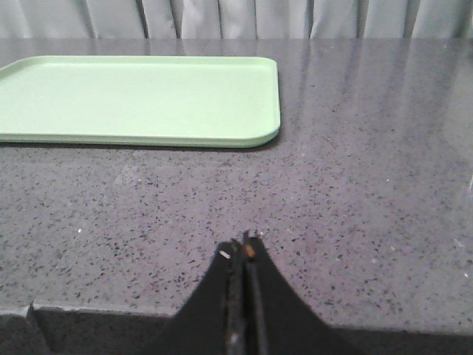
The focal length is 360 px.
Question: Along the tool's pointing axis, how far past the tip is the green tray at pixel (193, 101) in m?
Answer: 0.318m more.

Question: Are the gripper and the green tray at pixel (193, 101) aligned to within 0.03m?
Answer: no

